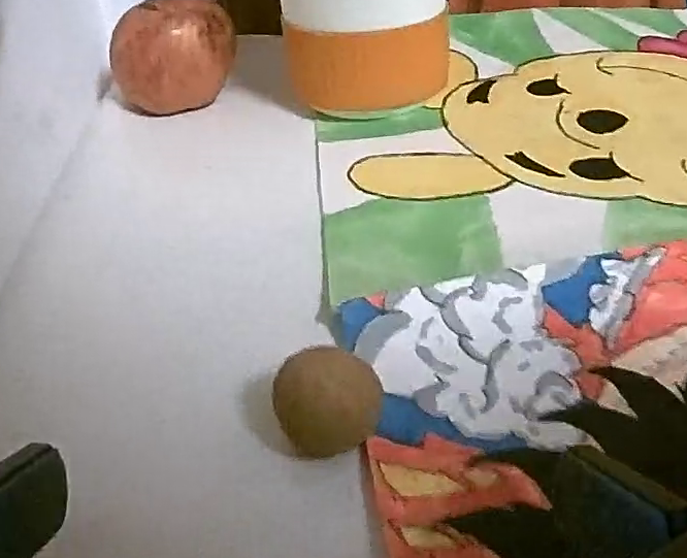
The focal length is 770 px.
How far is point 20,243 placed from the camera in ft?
0.903

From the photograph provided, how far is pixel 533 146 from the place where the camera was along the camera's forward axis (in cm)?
31.8

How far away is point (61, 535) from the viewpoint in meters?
0.171

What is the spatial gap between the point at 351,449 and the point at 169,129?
22.2cm

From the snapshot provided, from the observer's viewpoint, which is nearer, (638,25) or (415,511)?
(415,511)

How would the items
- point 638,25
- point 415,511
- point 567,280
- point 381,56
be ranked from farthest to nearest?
point 638,25 → point 381,56 → point 567,280 → point 415,511

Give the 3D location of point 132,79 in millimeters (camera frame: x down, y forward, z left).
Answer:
(-98, 357, 103)

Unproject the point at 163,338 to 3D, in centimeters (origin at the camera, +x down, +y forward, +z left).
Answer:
(1.9, 23.3, 5.6)

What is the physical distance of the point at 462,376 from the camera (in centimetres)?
20.9

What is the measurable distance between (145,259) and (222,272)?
0.032 meters

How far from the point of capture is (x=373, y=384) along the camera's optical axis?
0.188 metres

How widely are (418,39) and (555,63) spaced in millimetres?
90

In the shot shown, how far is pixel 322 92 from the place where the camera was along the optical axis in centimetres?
34.8

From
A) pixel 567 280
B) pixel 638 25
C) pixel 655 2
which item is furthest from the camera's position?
pixel 655 2

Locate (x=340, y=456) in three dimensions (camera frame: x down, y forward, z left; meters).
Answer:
(0.045, 0.189, 0.000)

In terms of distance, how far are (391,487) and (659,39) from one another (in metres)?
0.331

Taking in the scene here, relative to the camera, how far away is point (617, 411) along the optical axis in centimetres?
19.3

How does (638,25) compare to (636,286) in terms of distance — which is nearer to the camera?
(636,286)

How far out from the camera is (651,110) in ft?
1.103

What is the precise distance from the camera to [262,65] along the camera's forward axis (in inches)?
16.63

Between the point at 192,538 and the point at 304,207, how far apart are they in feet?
0.497

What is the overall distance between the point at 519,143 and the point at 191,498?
8.39 inches

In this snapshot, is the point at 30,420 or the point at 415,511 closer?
the point at 415,511
